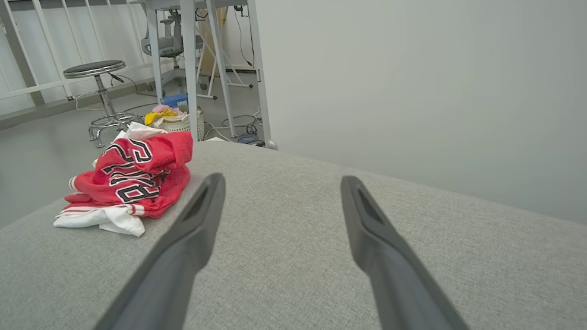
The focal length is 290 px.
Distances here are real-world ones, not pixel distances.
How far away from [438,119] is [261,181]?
0.374m

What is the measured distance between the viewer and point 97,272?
0.966 feet

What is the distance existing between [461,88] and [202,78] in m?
2.681

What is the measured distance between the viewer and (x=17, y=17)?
78.72 inches

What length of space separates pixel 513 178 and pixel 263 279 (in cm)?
51.0

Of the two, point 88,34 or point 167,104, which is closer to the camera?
point 167,104

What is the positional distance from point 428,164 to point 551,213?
8.47 inches

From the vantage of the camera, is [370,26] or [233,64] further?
[233,64]

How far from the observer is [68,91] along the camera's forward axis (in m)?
2.456

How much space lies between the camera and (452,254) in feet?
0.926

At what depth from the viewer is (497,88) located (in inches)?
19.57

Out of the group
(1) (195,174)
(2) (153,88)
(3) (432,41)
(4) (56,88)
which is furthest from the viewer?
(2) (153,88)

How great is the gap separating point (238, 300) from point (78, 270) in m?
0.192

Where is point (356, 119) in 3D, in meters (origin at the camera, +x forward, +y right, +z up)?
(0.681, 0.144, 0.105)

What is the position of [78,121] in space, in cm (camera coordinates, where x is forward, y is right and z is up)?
(226.4, -179.0, 36.2)

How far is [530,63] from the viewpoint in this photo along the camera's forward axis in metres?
0.456

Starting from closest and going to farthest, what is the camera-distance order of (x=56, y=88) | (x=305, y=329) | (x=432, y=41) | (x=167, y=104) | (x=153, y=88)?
(x=305, y=329)
(x=432, y=41)
(x=167, y=104)
(x=56, y=88)
(x=153, y=88)

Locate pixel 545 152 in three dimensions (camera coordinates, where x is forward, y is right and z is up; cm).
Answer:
(49.6, 41.4, 2.1)

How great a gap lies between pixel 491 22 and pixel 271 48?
0.463m

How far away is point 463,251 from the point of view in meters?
0.287

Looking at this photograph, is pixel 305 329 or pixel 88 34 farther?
pixel 88 34

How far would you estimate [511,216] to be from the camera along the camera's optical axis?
341 mm

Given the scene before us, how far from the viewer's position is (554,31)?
1.392ft
